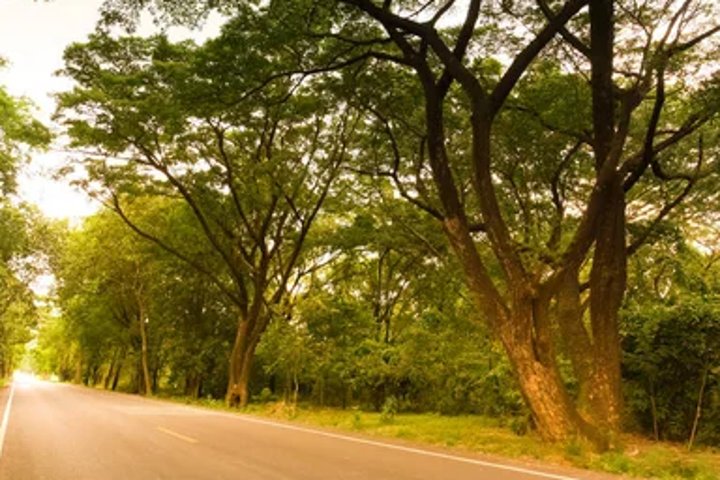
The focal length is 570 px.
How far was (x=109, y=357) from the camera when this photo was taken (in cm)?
4888

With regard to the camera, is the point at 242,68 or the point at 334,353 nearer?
the point at 242,68

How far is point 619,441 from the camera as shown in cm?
1049

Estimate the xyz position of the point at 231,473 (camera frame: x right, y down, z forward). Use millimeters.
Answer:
(-1708, 3070, 7618)

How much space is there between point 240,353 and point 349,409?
5.39 m

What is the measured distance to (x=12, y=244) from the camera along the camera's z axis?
2443 centimetres

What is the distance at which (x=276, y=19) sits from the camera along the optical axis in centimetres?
1344

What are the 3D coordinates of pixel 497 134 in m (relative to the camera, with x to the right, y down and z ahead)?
(4.10, -3.20, 17.33)

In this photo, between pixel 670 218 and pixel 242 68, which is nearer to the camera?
pixel 242 68

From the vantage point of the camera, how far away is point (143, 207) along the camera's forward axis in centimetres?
3042

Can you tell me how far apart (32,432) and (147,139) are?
37.9 feet

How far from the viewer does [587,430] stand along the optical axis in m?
10.4

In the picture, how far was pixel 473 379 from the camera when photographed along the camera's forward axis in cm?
1761

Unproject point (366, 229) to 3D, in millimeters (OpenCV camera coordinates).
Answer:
(216, -423, 22406)

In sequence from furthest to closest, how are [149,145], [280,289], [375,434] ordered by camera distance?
[280,289], [149,145], [375,434]

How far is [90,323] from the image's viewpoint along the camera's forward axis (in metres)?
41.8

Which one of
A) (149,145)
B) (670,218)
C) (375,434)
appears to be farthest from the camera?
(149,145)

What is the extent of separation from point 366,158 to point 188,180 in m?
8.45

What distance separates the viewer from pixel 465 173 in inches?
734

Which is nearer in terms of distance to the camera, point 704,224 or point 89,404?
point 704,224

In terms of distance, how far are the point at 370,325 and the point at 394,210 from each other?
218 inches

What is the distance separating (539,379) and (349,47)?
877 cm

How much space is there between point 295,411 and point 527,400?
39.6ft
